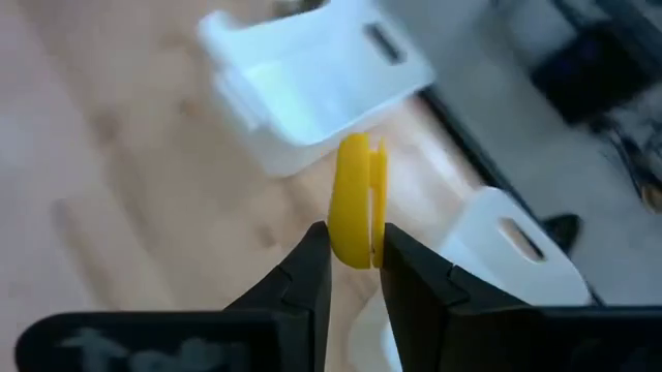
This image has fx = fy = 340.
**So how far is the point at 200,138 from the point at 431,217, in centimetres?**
25.5 cm

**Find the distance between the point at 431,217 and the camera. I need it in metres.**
Its depth is about 0.377 m.

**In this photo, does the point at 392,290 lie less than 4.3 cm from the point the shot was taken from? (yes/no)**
No

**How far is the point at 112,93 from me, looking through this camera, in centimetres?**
About 29.6 cm.

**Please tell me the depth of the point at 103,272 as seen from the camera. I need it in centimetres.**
The point at 103,272 sits about 24.0 cm away.

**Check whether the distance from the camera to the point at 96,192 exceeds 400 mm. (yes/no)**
No

